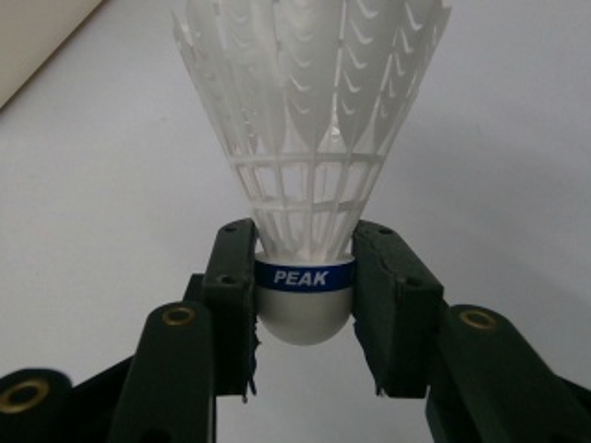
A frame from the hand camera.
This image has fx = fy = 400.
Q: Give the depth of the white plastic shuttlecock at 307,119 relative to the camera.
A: 7.3 centimetres
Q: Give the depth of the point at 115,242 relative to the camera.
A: 22.8 centimetres
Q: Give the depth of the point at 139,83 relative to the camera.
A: 26.8 centimetres
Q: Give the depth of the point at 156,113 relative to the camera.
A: 25.5 centimetres
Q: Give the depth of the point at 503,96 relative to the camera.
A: 20.6 centimetres
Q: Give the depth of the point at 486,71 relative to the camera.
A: 21.3 centimetres
